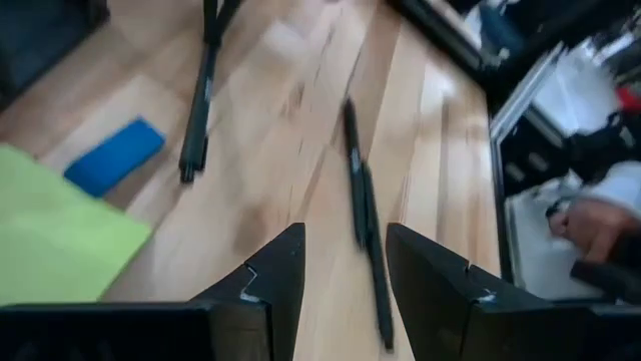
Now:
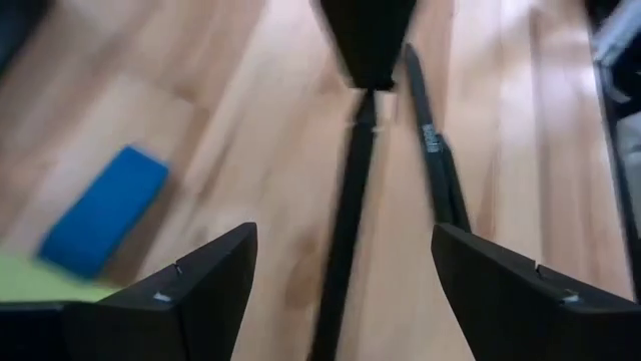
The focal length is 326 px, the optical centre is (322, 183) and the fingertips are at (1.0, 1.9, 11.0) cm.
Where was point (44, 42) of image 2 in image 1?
[93, 45]
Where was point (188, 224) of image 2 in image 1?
[172, 178]
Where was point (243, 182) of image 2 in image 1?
[216, 159]
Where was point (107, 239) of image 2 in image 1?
[113, 175]
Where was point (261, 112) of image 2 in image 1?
[236, 119]
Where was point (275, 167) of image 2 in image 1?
[242, 156]
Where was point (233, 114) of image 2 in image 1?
[216, 117]
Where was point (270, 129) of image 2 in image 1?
[241, 131]
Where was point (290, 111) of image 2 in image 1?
[257, 123]
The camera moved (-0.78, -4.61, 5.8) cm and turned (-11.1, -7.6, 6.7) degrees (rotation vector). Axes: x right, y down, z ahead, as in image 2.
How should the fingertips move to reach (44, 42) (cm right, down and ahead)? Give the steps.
Same point in image 1: (93, 45)
Lens distortion: small
With the camera's turn undone = (93, 45) rotated by (11.1, 7.6, -6.7) degrees = (117, 6)
Parallax in x = 117 − 44 = 73 px
Pixels from centre = 117 − 322 = -205 px
Depth = (focal length × move right − pixels from centre × move ahead) / parallax = (326 × (-0.78) − (-205) × 5.8) / 73 = (-254.28 − (-1189)) / 73 = 934.72 / 73 = 12.8 cm
Right of the camera ≈ -11.1 cm
Down from the camera ≈ -5.6 cm
From the fingertips = (right, down, depth) − fingertips = (-11.1, -5.6, 12.8) − (1.0, 1.9, 11.0) = (-12.1, -7.5, 1.8) cm
Between the fingers? no
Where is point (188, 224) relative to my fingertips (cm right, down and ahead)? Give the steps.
Same point in image 1: (172, 178)
Lens distortion: small
With the camera's turn undone = (172, 178) rotated by (11.1, 7.6, -6.7) degrees = (216, 130)
Parallax in y = 130 − 224 = -94 px
Pixels from centre = 130 − 183 = -53 px
Depth = (focal length × move down − pixels from centre × move ahead) / parallax = (326 × (-4.61) − (-53) × 5.8) / (-94) = (-1502.86 − (-307.4)) / (-94) = -1195.46 / (-94) = 12.7 cm
Right of the camera = (x − centre x) × depth / focal length = (188 − 322) × 12.7 / 326 = -5.2 cm
Down from the camera = (y − centre y) × depth / focal length = (224 − 183) × 12.7 / 326 = 1.6 cm
From the fingertips = (right, down, depth) − fingertips = (-5.2, 1.6, 12.7) − (1.0, 1.9, 11.0) = (-6.2, -0.3, 1.7) cm
Between the fingers? no
